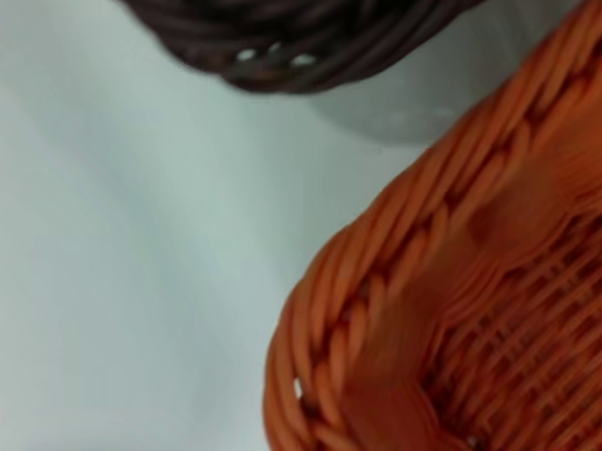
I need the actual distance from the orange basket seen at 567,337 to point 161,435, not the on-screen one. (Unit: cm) roughly 11.5 cm
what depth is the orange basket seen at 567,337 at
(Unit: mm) roughly 221 mm
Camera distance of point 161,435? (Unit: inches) roughly 9.2 in
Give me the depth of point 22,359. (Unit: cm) roughly 23.6 cm
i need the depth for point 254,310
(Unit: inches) roughly 9.2 in
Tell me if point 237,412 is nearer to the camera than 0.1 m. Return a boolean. false
